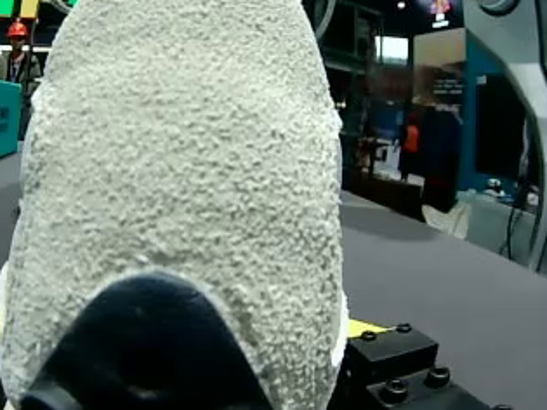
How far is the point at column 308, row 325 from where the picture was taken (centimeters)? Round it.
Approximately 6 cm.
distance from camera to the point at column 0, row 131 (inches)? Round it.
Its depth is about 19 in.
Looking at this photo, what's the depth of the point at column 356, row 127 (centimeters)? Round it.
About 286 cm.
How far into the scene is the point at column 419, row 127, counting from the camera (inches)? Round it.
159 in.
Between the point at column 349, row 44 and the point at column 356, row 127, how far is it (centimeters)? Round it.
66 cm
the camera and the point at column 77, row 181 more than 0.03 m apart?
Yes.
